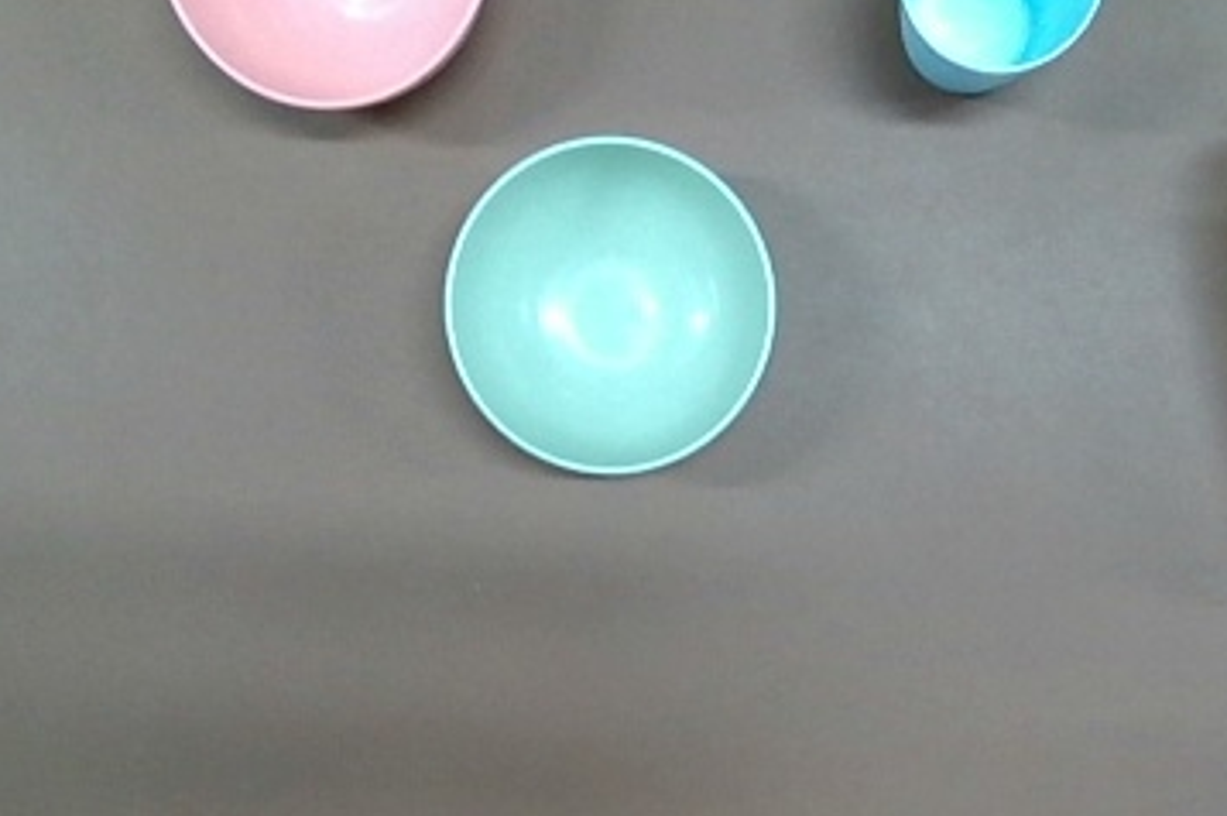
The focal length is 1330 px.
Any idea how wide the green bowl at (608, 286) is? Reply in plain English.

The width of the green bowl at (608, 286) is 137 mm.

